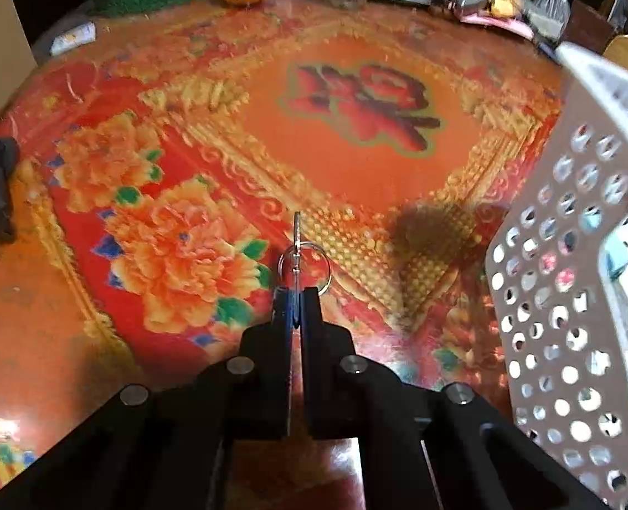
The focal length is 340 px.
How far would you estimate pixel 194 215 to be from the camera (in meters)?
0.193

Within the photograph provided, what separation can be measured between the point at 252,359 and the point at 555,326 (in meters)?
0.113

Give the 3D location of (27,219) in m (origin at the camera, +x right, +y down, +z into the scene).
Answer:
(-0.199, -0.017, 0.176)

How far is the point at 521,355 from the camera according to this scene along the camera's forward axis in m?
0.131

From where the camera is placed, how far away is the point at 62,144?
21.1 centimetres

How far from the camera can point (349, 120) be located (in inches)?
9.68

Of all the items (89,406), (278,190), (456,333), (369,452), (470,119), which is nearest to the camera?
(369,452)

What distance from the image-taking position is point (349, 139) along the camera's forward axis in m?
0.235

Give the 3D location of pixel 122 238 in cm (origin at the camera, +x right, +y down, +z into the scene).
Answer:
(-11.3, -0.7, 18.0)

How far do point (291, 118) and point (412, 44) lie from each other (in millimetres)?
213

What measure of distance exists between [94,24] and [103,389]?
1.586ft

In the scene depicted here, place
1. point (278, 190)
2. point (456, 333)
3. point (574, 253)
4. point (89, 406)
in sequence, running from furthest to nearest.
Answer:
1. point (278, 190)
2. point (456, 333)
3. point (89, 406)
4. point (574, 253)

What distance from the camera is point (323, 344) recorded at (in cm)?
9.3

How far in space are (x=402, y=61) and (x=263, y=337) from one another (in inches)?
12.80

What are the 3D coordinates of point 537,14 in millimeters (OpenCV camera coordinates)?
(453, -443, 433)

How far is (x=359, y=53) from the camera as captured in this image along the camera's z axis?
30.4 cm

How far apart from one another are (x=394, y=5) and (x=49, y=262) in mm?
525

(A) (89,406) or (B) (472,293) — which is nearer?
(A) (89,406)

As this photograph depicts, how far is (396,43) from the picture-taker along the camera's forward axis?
1.069ft

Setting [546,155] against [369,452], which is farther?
[546,155]

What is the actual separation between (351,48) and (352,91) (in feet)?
0.279

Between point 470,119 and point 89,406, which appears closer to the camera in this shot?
point 89,406

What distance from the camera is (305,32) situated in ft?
1.048
